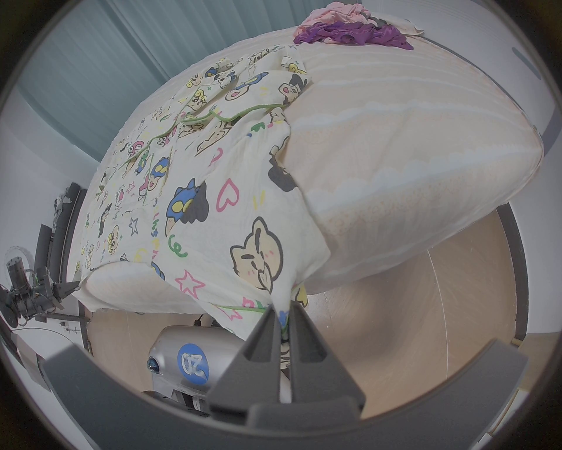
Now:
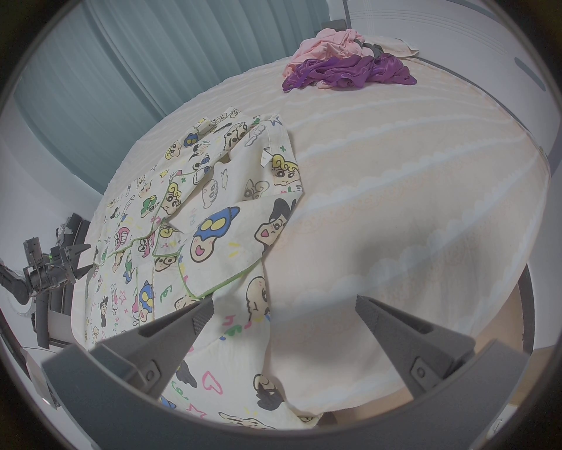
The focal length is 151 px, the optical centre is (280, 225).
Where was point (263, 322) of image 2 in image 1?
[283, 124]
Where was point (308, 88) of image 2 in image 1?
[317, 42]
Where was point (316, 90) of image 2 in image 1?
[323, 44]
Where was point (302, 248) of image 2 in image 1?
[314, 100]
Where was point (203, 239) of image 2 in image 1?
[238, 89]
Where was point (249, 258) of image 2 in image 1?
[275, 99]
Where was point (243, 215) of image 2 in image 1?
[271, 75]
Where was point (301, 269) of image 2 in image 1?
[314, 108]
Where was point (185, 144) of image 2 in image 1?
[206, 75]
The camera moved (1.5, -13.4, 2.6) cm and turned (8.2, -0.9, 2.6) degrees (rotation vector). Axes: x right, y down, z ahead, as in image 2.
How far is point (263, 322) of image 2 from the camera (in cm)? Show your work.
Same point in image 1: (283, 124)
Lens distortion: too large to triangulate
Estimated depth ~ 9.7 cm
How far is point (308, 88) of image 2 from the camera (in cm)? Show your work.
Same point in image 1: (317, 42)
Lens distortion: too large to triangulate
Estimated depth ~ 27.8 cm
